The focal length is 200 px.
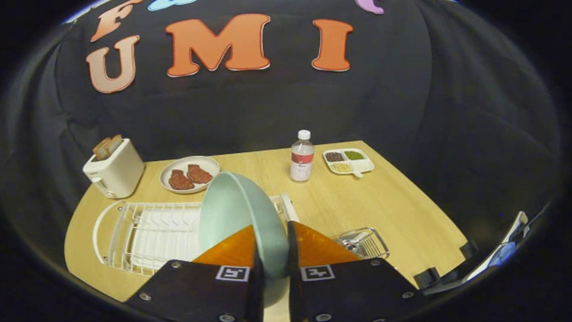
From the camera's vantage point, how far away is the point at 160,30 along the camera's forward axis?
1.330ft

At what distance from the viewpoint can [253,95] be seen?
0.634 m

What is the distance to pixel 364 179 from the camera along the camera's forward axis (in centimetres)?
58.9

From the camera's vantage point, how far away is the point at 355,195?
52.5 centimetres

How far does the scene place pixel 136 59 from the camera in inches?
17.59

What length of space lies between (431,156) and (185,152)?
1.109 meters

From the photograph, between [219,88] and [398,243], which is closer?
[398,243]

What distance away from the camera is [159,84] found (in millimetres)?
534

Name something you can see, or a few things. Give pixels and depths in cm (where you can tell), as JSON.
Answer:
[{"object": "pale green plate", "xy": [241, 214]}, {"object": "bench", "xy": [397, 208], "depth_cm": 47.0}, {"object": "white dish rack", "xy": [145, 232], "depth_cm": 36.3}]

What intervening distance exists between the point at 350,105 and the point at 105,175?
35.05 inches

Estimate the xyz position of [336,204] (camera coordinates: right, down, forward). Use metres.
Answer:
(0.132, 0.131, 0.493)

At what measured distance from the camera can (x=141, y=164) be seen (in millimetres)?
585

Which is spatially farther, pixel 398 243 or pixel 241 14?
pixel 241 14

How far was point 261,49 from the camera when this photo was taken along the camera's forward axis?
0.535 m

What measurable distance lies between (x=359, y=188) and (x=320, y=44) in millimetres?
553

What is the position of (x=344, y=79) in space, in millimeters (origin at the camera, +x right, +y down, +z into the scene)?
(222, -342, 648)

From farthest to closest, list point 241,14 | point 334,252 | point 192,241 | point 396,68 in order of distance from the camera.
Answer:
1. point 396,68
2. point 241,14
3. point 192,241
4. point 334,252

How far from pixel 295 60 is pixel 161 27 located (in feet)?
1.605
